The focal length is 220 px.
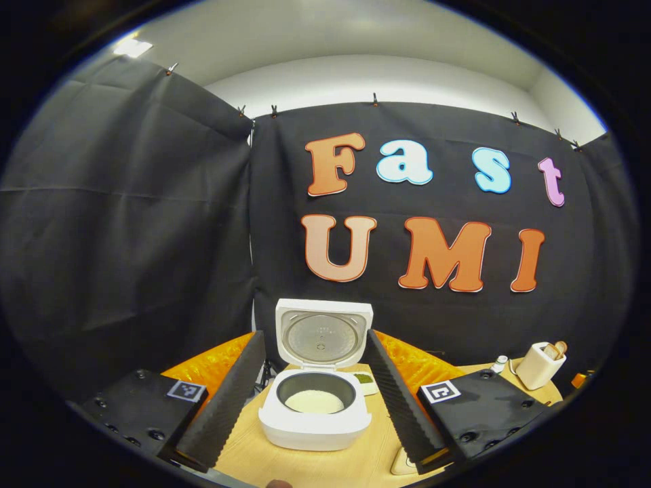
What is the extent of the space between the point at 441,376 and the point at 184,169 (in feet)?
2.954

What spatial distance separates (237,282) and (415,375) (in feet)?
3.205

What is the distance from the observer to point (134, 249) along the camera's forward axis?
1.460ft

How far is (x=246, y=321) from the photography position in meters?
0.980

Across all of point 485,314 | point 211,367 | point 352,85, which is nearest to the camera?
point 211,367

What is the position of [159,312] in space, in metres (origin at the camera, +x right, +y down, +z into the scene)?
(-0.533, 0.251, 0.515)

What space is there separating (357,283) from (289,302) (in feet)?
1.398

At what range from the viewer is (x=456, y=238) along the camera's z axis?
72.8cm

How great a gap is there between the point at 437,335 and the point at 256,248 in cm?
95.6

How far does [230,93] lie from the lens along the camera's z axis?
1.027 m

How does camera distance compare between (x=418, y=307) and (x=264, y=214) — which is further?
(x=264, y=214)

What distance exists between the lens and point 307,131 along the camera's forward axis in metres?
0.959

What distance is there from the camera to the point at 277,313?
49.9cm

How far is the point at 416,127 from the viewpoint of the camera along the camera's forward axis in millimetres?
784

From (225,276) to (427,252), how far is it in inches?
33.16

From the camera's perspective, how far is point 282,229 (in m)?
1.026

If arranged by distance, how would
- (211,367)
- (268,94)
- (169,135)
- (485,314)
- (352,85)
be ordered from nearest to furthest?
(211,367)
(169,135)
(485,314)
(352,85)
(268,94)

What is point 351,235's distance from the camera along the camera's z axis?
2.863 ft

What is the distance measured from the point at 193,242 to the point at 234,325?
49.6 centimetres

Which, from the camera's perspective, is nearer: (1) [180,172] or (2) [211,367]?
(2) [211,367]

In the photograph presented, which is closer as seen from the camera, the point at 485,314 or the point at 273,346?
the point at 485,314

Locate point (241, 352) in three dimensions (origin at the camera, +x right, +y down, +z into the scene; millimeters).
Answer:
(-52, 77, 113)

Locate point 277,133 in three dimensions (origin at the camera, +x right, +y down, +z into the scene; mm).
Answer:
(-255, -693, 1028)
